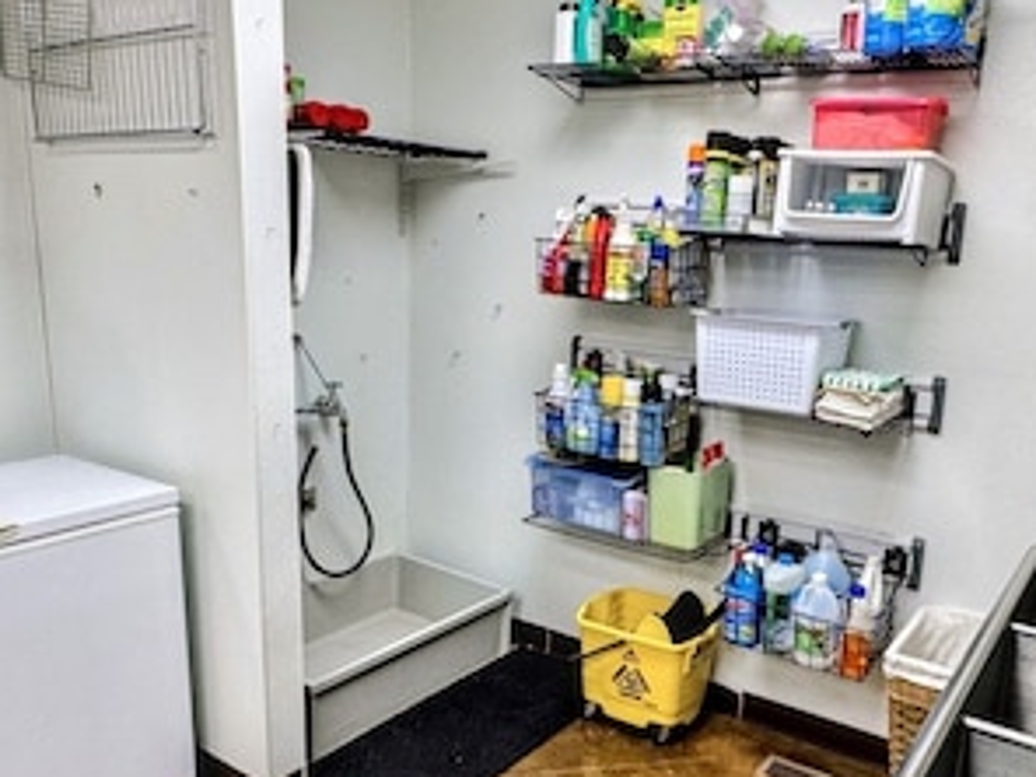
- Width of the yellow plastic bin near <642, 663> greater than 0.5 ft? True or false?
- True.
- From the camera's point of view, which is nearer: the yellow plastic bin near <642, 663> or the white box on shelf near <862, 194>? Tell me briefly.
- Going with the white box on shelf.
